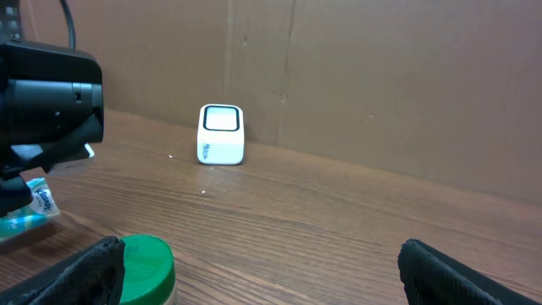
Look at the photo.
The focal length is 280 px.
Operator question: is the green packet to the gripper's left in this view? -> yes
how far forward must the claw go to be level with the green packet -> approximately 6.5 inches
